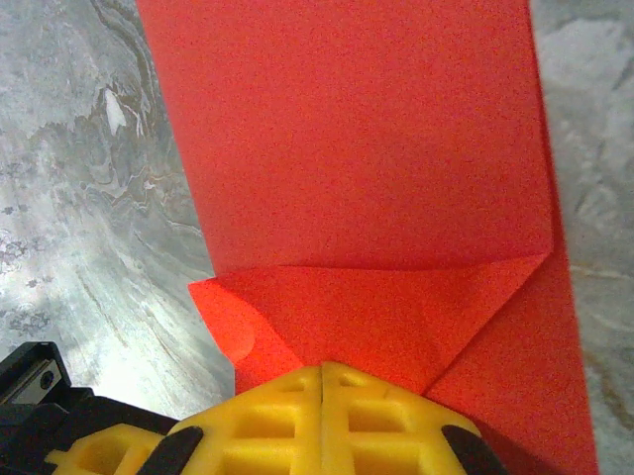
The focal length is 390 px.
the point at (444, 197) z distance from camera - 6.0 centimeters
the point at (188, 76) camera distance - 10.6 centimeters
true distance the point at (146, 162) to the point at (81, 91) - 7.5 centimeters
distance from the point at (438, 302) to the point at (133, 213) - 15.3 centimeters
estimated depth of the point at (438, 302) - 6.6 centimeters
